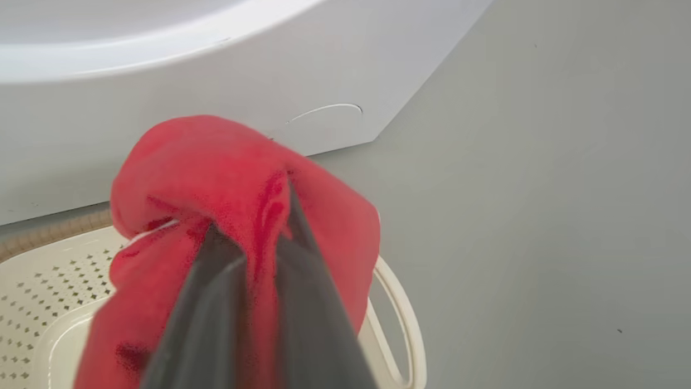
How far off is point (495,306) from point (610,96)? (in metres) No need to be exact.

approx. 0.45 m

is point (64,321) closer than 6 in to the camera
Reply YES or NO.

NO

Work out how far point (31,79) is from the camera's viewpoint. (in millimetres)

approx. 212 mm

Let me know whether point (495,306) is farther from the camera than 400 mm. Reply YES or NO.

YES

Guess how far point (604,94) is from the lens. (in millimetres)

approx. 737 mm

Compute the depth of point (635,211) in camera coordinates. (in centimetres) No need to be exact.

approx. 65 cm

